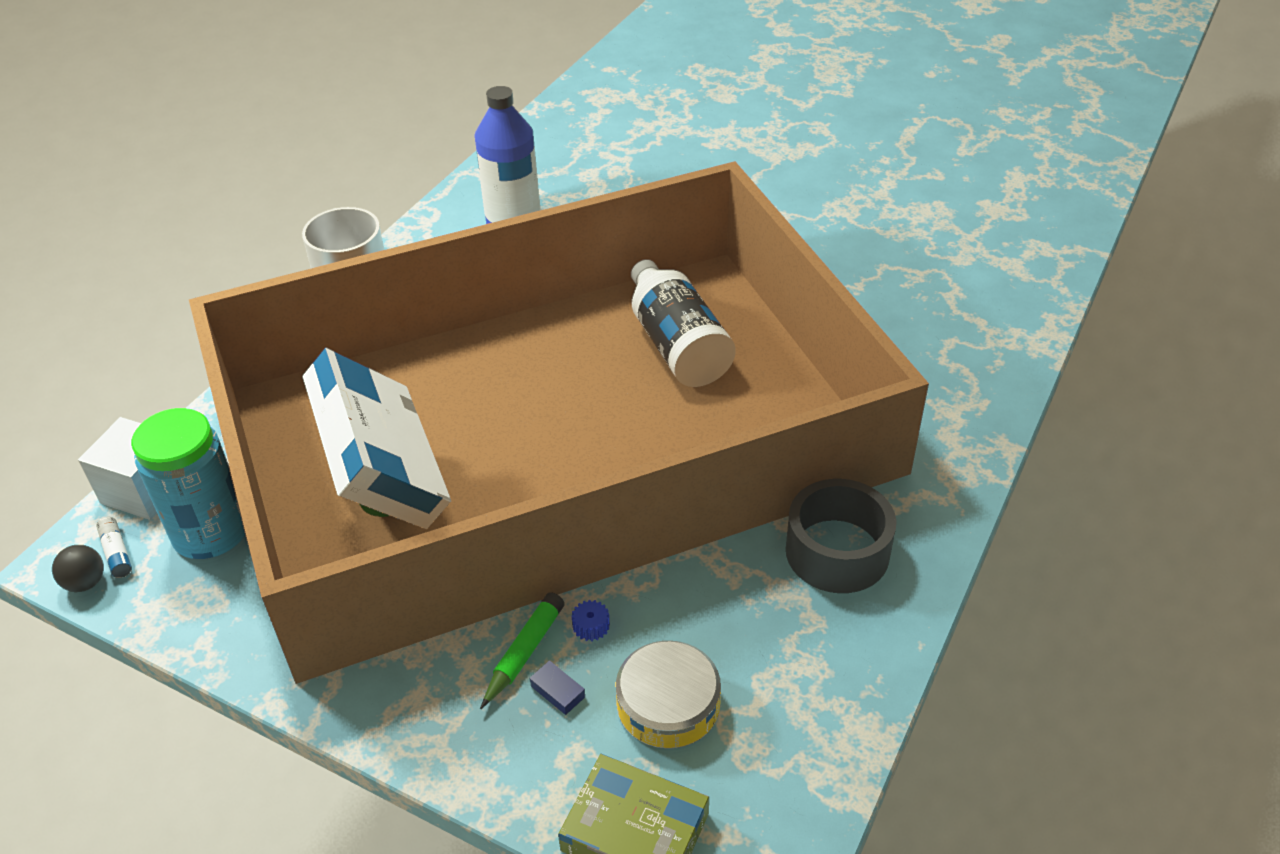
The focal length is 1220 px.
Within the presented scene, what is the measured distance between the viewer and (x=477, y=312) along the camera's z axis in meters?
1.34

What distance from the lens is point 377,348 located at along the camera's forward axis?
1.32 m

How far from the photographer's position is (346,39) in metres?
3.24

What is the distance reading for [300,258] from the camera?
2.56m

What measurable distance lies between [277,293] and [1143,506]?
4.810 ft

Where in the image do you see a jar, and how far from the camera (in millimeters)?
(189,482), 1052 millimeters

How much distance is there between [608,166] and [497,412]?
1.541 feet

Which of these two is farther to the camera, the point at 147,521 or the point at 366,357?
the point at 366,357

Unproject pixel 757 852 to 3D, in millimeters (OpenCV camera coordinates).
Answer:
(88, 319, 915)

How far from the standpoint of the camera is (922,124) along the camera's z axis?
1635mm

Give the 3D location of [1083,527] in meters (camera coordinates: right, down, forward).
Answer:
(0.726, 0.164, 1.996)

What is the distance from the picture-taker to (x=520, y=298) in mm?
1356

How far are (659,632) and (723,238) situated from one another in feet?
1.77

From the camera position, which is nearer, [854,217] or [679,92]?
[854,217]

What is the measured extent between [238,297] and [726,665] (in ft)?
1.98

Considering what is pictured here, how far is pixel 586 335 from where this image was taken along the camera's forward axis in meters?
1.34

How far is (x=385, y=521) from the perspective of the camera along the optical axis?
115.1 centimetres

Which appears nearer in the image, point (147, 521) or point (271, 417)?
point (147, 521)
